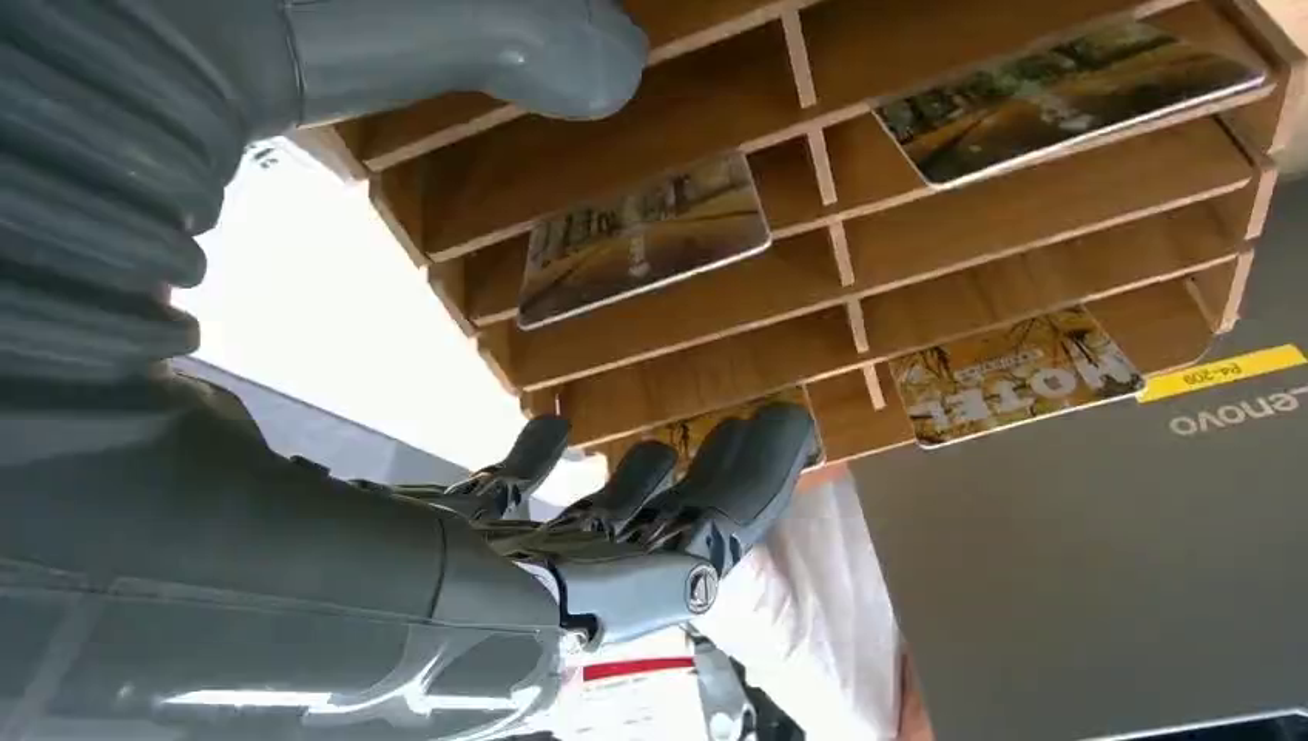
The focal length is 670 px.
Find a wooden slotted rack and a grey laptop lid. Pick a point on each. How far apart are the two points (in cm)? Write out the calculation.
Wooden slotted rack: at (906, 266), depth ≈ 17.6 cm
Grey laptop lid: at (1092, 536), depth ≈ 29.4 cm
Gap in the image plane ≈ 16.3 cm
Depth gap = 29.4 - 17.6 = 11.8 cm
Straight-line distance = sqrt(gap in the image plane^2 + depth gap^2) = sqrt(16.3^2 + 11.8^2) = 20.1 cm
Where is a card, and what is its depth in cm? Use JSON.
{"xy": [1028, 371], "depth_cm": 17.2}
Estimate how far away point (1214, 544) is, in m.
0.276
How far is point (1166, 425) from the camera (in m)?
0.309
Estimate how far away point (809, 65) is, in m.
0.141
